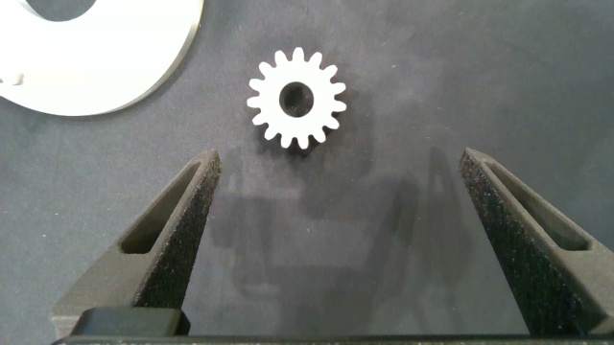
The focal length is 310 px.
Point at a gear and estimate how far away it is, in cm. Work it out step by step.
Location: (299, 71)
Opposite edges: (296, 48), (296, 138)
Size in pixels = 138 - 48 = 90 px
True size ≈ 3.8 cm
Distance = focal length × true size / size in pixels = 310 × 3.8 / 90 = 13.1 cm
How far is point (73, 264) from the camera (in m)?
0.18
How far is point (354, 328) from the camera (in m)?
0.18
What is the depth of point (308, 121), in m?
0.14
